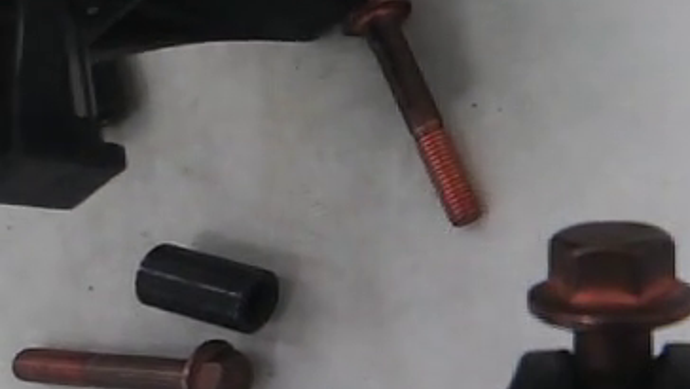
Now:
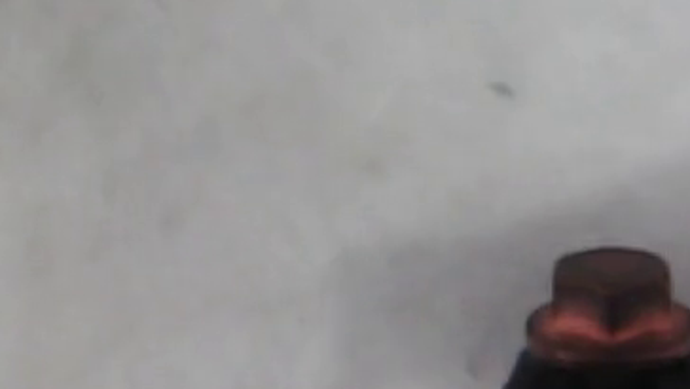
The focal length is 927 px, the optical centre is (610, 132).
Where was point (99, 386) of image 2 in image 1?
[314, 223]
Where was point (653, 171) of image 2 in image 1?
[606, 23]
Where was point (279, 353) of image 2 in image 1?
[413, 179]
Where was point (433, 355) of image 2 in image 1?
[499, 160]
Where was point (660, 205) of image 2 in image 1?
[614, 41]
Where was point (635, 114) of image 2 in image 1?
out of view
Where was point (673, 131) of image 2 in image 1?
out of view
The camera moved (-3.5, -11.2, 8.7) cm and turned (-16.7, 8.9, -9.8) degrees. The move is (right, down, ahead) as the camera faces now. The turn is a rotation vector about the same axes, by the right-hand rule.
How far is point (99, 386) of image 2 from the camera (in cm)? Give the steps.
In image 1: (314, 223)
Lens distortion: small
Corrected for the turn = (314, 223) rotated by (16.7, -8.9, 9.8) degrees = (148, -122)
Disparity in y = -122 − 386 = -508 px
Pixels from centre = -122 − 132 = -254 px
Depth = (focal length × move down − pixels from centre × move ahead) / disparity = (927 × (-11.2) − (-254) × 8.7) / (-508) = (-10382.4 − (-2209.8)) / (-508) = -8172.6 / (-508) = 16.1 cm
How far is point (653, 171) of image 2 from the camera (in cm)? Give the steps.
In image 1: (606, 23)
Lens distortion: small
Corrected for the turn = (606, 23) rotated by (16.7, -8.9, 9.8) degrees = (499, -284)
Disparity in y = -284 − 171 = -455 px
Pixels from centre = -284 − 132 = -416 px
Depth = (focal length × move down − pixels from centre × move ahead) / disparity = (927 × (-11.2) − (-416) × 8.7) / (-455) = (-10382.4 − (-3619.2)) / (-455) = -6763.2 / (-455) = 14.9 cm
